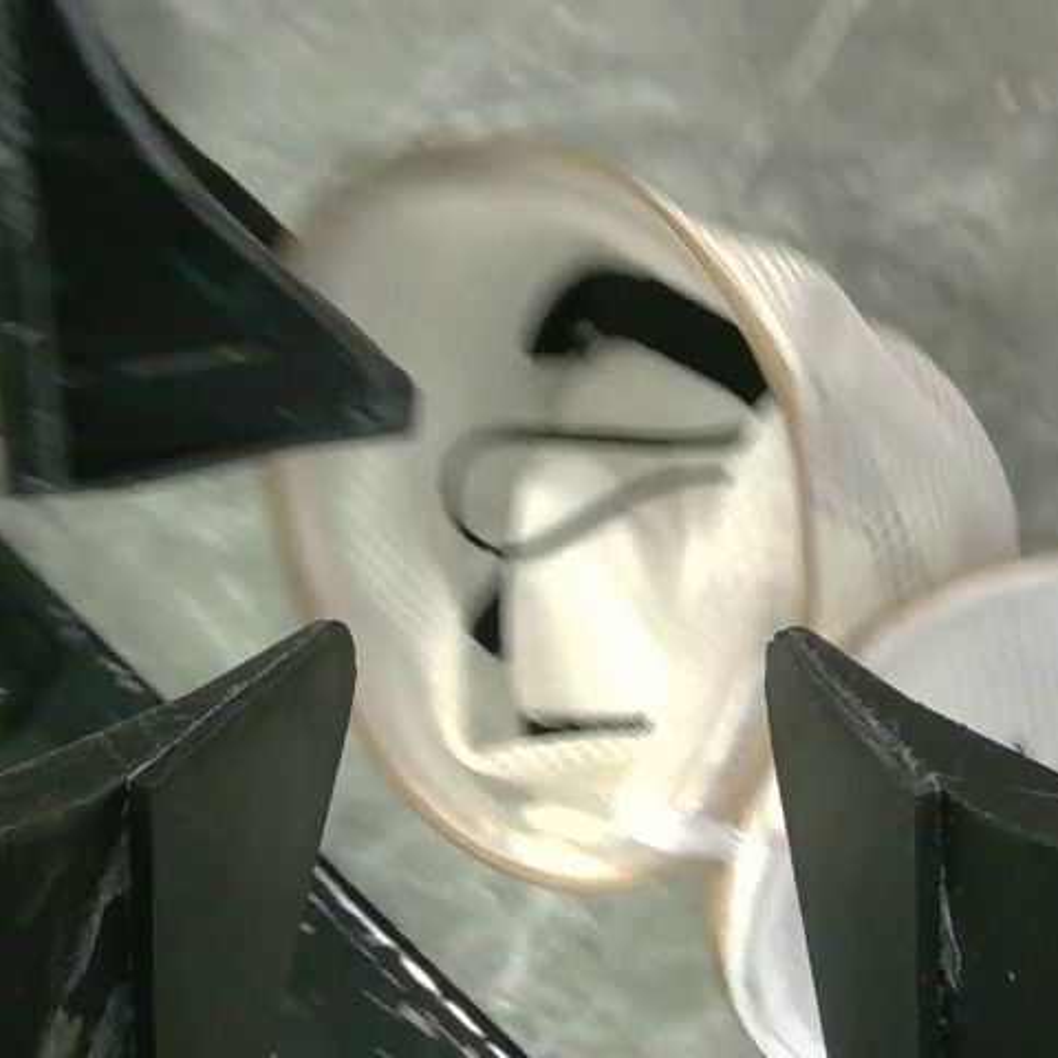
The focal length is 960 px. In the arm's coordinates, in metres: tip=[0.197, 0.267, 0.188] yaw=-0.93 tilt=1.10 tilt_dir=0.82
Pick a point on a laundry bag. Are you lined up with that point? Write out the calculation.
Laundry bag: at (693, 472)
Spot straight below the gripper: (684, 666)
Error right in the picture ≈ -0.011 m
Error up in the picture ≈ 0.059 m
Picture right, in the arm's axes = (cos(yaw), sin(yaw)) = (cos(-0.93), sin(-0.93)) = (0.598, -0.802)
Picture up, in the arm's axes = (-sin(yaw), cos(yaw)) = (0.802, 0.598)
Move = error right * picture right + error up * picture up = -0.011 * (0.598, -0.802) + 0.059 * (0.802, 0.598) = (0.041, 0.044) m
Goal = tip + move = (0.197, 0.267) + (0.041, 0.044) = (0.238, 0.311) m
Distance to move = sqrt(0.041^2 + 0.044^2) = 0.060 m
Lined up (within 0.02 m)? 0.060 >= 0.02, so no
